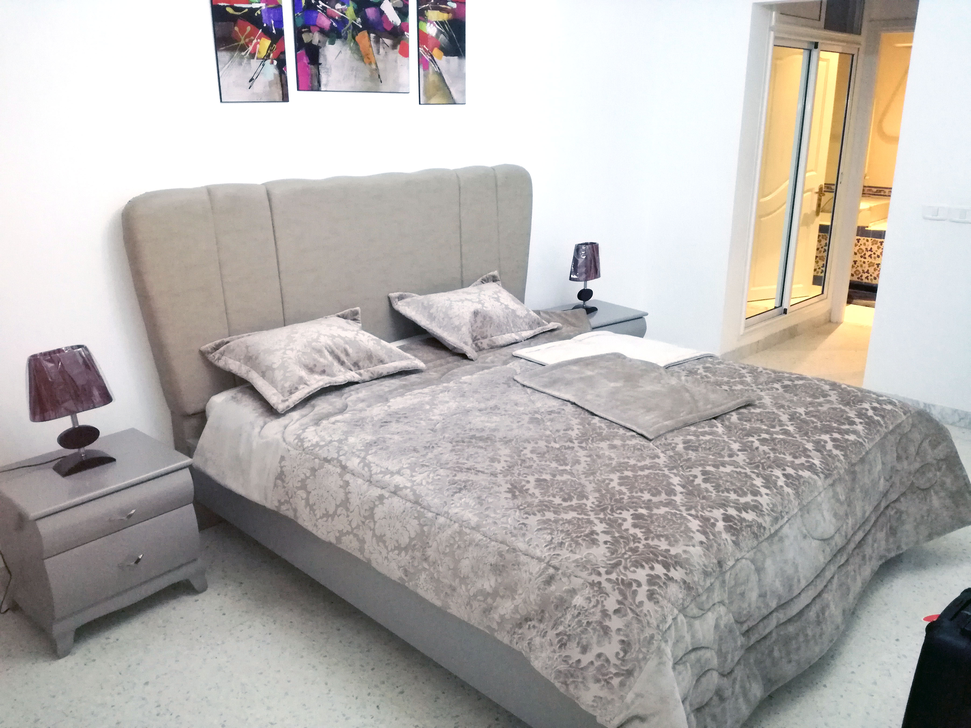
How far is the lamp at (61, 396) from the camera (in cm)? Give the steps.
Edges: (71, 345), (70, 475)
Actual size ≈ 42.2 cm
Size in pixels = √((71 - 70)² + (475 - 345)²) = 130 px
Focal length ≈ 760 px
Depth = focal length × actual size / size in pixels = 760 × 42.2 / 130 = 246.7 cm
